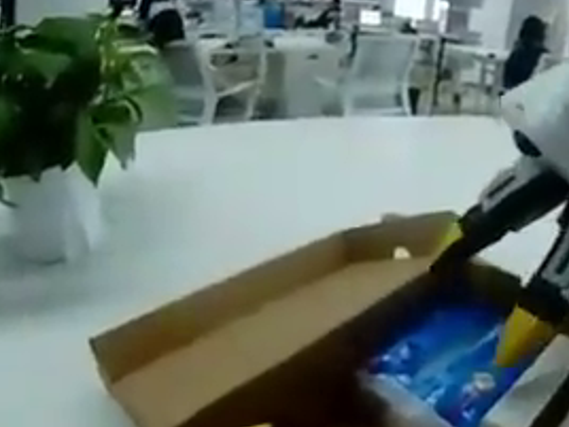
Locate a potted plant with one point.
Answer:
(41, 109)

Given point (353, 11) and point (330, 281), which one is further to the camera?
point (353, 11)

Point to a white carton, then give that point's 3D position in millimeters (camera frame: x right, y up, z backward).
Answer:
(529, 404), at (149, -124, -237)

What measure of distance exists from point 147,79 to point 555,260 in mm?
545

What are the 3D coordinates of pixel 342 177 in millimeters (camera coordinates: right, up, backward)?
(99, 62, -771)

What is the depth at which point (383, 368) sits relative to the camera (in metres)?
0.30

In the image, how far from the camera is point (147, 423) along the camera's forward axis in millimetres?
232

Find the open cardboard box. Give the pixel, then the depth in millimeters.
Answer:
(232, 340), 351 millimeters

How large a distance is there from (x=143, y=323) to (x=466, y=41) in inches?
163.89

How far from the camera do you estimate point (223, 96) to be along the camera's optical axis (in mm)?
2691

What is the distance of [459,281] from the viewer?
0.36 m

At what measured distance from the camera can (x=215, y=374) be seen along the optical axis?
282 millimetres

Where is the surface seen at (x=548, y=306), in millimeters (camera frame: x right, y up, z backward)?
(147, -53, -219)

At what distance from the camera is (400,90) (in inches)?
110.44

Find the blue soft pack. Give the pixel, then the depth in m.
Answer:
(432,353), 0.298 m

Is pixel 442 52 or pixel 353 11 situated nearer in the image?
pixel 353 11

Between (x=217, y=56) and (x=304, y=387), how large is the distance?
2.52 meters

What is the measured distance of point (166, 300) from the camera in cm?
47.5

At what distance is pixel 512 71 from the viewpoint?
2.92m

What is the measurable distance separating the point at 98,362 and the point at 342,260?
0.28 m

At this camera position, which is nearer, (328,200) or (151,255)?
(151,255)
